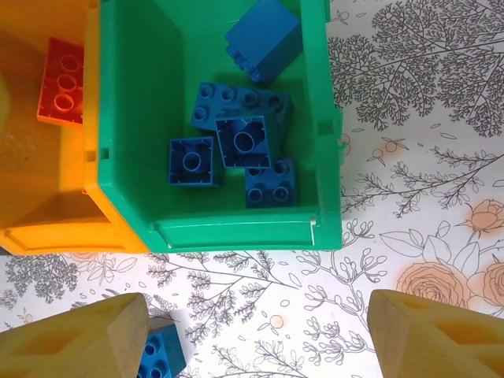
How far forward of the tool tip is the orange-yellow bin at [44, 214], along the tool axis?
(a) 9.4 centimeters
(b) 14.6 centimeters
b

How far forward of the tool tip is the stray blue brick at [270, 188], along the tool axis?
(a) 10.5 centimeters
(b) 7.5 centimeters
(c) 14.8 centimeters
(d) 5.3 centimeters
a

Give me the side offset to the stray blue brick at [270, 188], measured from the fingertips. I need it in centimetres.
1.0 centimeters right

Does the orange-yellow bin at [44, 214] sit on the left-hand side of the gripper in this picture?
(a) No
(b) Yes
b

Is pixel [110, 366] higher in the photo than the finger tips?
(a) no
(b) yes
a

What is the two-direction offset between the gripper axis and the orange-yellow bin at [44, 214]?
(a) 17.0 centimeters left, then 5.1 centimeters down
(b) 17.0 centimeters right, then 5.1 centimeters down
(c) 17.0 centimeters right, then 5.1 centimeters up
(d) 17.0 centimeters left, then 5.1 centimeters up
a

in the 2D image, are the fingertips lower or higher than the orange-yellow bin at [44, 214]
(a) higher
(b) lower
b

